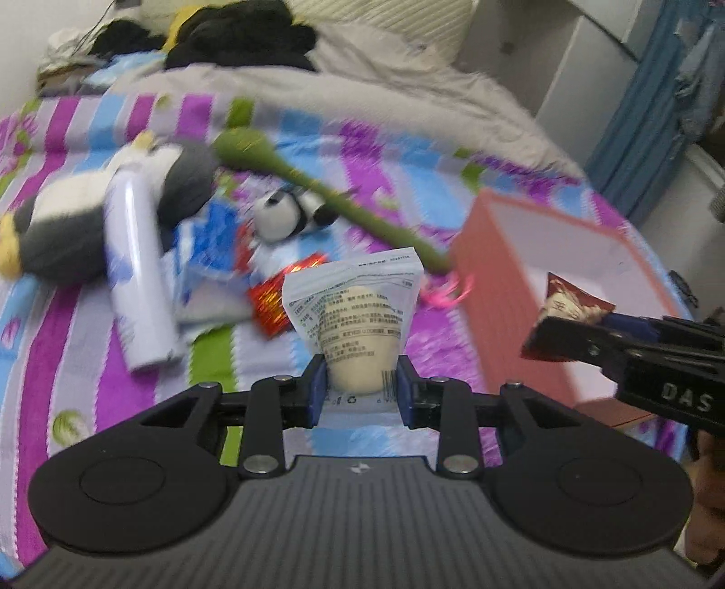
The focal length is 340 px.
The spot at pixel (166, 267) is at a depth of 0.338 m.
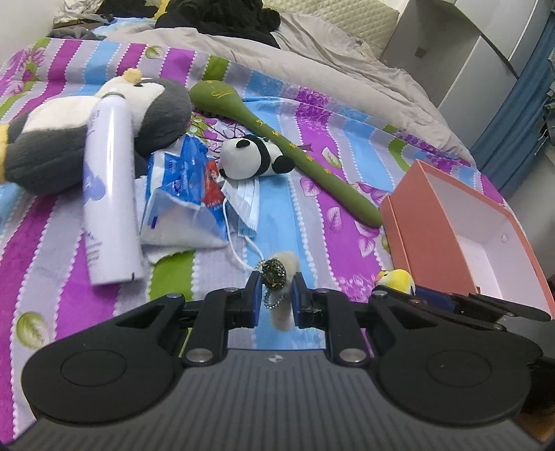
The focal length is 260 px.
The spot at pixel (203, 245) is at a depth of 0.278 m.
